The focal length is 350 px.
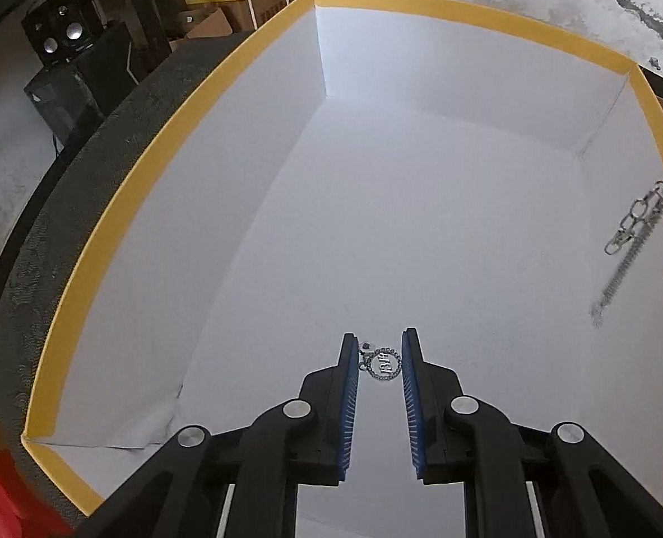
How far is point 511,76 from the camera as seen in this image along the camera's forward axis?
0.622 feet

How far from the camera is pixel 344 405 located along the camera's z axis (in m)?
0.086

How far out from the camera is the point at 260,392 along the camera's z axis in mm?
178

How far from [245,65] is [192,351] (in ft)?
0.533

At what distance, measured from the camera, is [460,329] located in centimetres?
18.0

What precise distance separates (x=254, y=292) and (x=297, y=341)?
0.041m

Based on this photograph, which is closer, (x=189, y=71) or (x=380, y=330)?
(x=380, y=330)

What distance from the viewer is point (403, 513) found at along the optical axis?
14.3cm

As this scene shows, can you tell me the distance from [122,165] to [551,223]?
1.218 feet

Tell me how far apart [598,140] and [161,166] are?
0.287m

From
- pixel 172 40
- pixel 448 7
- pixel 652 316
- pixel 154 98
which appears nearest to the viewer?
pixel 652 316

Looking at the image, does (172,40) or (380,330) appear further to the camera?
(172,40)

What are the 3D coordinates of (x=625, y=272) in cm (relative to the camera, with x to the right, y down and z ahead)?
(16.4, 0.4, 14.1)

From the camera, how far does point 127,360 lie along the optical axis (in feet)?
0.435

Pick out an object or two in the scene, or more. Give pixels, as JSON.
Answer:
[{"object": "small round silver pendant", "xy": [385, 366]}]

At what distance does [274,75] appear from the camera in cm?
18.8

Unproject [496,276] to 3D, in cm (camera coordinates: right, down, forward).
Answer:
(9.9, 0.5, 19.0)

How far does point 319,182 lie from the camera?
23.3 cm
